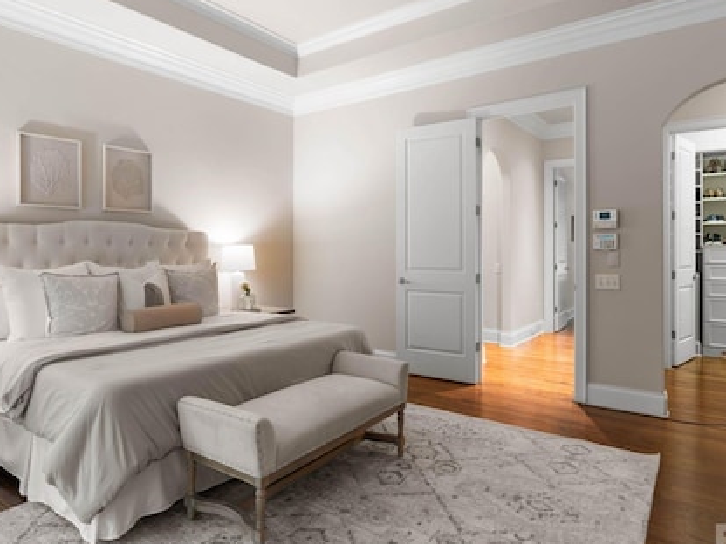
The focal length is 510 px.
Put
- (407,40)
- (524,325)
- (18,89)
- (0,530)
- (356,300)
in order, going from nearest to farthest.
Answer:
(0,530) < (18,89) < (407,40) < (356,300) < (524,325)

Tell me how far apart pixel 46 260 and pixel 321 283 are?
2756 mm

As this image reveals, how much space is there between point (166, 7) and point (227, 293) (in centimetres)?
255

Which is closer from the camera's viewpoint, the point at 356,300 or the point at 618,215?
the point at 618,215

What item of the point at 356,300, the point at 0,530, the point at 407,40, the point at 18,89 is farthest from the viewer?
the point at 356,300

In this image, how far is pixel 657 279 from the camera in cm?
378

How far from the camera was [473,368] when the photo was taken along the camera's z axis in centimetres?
461

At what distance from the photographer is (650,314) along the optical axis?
3.82 meters

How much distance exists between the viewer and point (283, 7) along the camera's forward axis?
3.94 m

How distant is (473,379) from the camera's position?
4.62 m

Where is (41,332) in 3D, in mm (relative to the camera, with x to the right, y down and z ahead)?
(-1962, 360, 3046)

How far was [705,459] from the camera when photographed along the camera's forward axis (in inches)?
122

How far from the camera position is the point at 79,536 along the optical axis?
2.19 metres

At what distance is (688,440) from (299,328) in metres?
2.55

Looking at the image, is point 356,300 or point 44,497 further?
point 356,300

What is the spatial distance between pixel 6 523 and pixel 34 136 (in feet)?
8.25

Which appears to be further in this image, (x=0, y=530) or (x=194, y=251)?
(x=194, y=251)

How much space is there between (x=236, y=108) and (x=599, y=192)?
3414mm

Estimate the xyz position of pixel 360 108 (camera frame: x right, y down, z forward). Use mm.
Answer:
(-36, -1696, 5183)

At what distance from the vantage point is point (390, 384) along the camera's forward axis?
301 cm

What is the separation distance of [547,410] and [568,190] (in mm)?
5091

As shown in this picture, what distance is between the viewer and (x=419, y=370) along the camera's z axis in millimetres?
4916

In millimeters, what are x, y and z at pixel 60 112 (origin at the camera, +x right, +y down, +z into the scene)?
(-2274, -1201, 3645)
